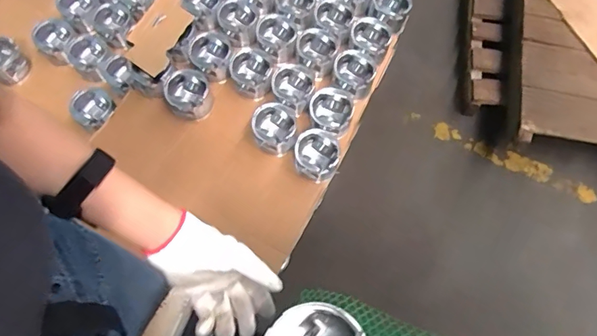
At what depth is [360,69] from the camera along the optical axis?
4.078ft

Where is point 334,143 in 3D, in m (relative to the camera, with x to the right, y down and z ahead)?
(0.090, -0.061, 1.136)

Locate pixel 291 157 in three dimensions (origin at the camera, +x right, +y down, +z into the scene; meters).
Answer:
(-0.017, -0.027, 1.210)

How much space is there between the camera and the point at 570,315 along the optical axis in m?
1.220

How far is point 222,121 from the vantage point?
4.088 ft

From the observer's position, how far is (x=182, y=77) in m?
1.212

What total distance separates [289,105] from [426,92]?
0.625m

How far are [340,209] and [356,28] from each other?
1.808 feet

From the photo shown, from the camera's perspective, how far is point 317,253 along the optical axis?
4.424 ft

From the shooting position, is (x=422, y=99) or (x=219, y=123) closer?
(x=219, y=123)

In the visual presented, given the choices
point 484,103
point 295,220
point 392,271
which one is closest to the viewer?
point 295,220

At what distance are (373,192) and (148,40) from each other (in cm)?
82.4

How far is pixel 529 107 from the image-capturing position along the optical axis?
4.378 feet

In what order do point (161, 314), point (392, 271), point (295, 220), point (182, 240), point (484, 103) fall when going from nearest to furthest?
point (182, 240) → point (161, 314) → point (295, 220) → point (392, 271) → point (484, 103)

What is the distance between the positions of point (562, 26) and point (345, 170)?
2.746 ft

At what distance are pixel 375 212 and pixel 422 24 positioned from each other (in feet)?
2.684

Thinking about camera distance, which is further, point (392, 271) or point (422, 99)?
point (422, 99)

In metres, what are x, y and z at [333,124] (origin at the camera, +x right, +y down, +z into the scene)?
(0.090, -0.111, 1.149)

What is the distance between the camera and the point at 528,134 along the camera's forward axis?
4.313 feet

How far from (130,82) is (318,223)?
27.15 inches

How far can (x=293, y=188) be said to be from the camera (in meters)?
1.184

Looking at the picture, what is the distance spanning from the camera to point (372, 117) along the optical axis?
5.091 feet

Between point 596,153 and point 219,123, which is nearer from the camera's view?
point 219,123
